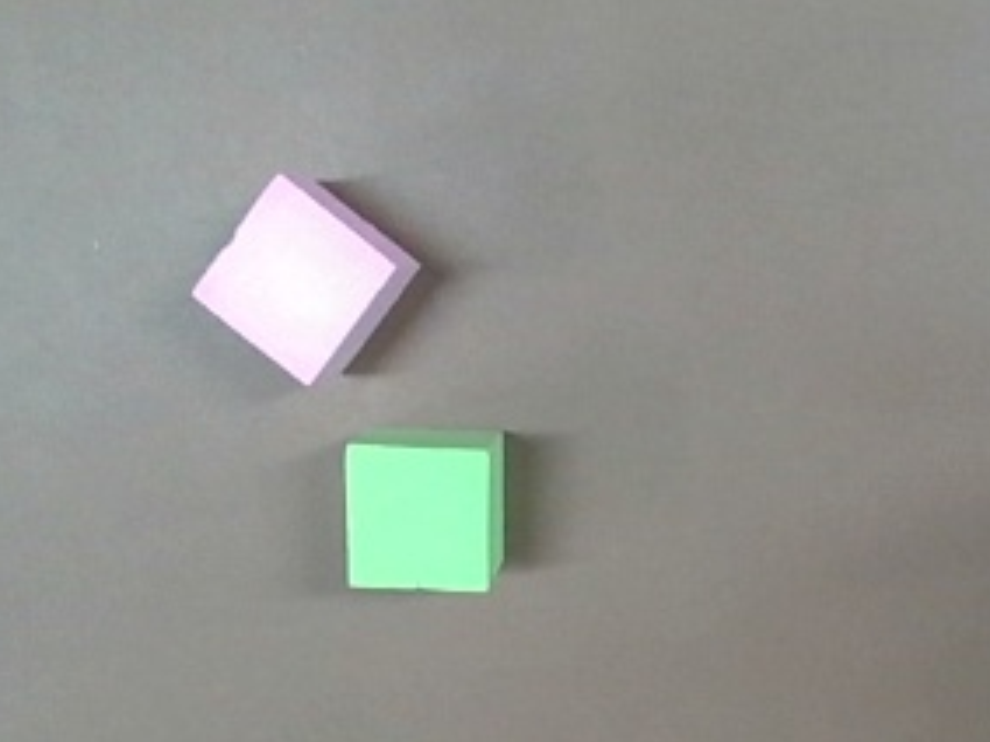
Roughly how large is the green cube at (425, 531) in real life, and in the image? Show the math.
Physical size ≈ 6.5 cm
Edges: (425, 432), (425, 589)
Size in pixels = 589 − 432 = 157 px
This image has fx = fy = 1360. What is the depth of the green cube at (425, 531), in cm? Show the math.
Distance = focal length × physical size ÷ size in pixels = 1360 × 6.5 ÷ 157 = 56.3 cm
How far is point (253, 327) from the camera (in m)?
0.55
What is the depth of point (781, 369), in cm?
60.9
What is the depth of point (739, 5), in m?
0.58
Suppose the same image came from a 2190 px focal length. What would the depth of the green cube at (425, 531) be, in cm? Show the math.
Distance = focal length × physical size ÷ size in pixels = 2190 × 6.5 ÷ 157 = 90.7 cm
